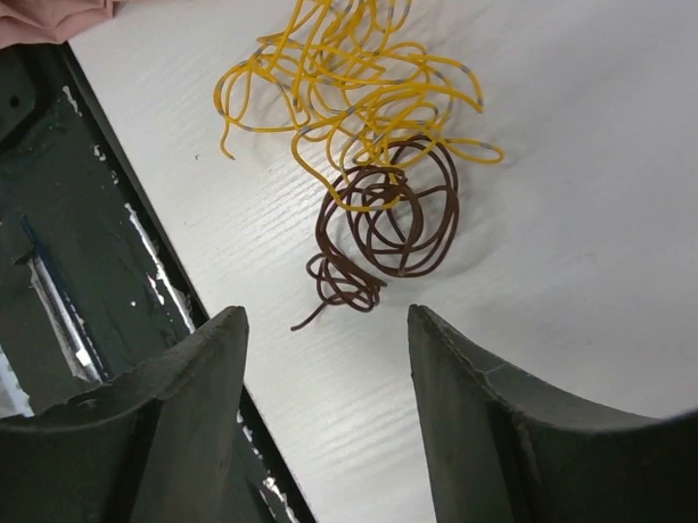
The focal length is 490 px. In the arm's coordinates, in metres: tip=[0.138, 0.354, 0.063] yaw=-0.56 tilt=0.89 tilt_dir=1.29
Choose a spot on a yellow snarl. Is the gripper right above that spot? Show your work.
Yellow snarl: at (362, 85)
Going straight down, the gripper lands at: (367, 294)
Gap right in the picture ≈ -0.002 m
Gap up in the picture ≈ 0.082 m
Picture right, in the arm's axes = (cos(yaw), sin(yaw)) = (cos(-0.56), sin(-0.56)) = (0.847, -0.531)
Picture up, in the arm's axes = (-sin(yaw), cos(yaw)) = (0.531, 0.847)
Move = gap right * picture right + gap up * picture up = -0.002 * (0.847, -0.531) + 0.082 * (0.531, 0.847) = (0.042, 0.071) m
New position = tip + move = (0.138, 0.354) + (0.042, 0.071) = (0.180, 0.425) m
Distance to move = sqrt(0.042^2 + 0.071^2) = 0.082 m
Lined up (within 0.02 m)? 0.082 >= 0.02, so no
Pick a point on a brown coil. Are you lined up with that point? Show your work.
Brown coil: at (391, 217)
Going straight down, the gripper lands at: (367, 294)
Gap right in the picture ≈ 0.009 m
Gap up in the picture ≈ 0.031 m
Picture right, in the arm's axes = (cos(yaw), sin(yaw)) = (cos(-0.56), sin(-0.56)) = (0.847, -0.531)
Picture up, in the arm's axes = (-sin(yaw), cos(yaw)) = (0.531, 0.847)
Move = gap right * picture right + gap up * picture up = 0.009 * (0.847, -0.531) + 0.031 * (0.531, 0.847) = (0.024, 0.021) m
New position = tip + move = (0.138, 0.354) + (0.024, 0.021) = (0.162, 0.375) m
Distance to move = sqrt(0.024^2 + 0.021^2) = 0.032 m
Lined up (within 0.02 m)? 0.032 >= 0.02, so no
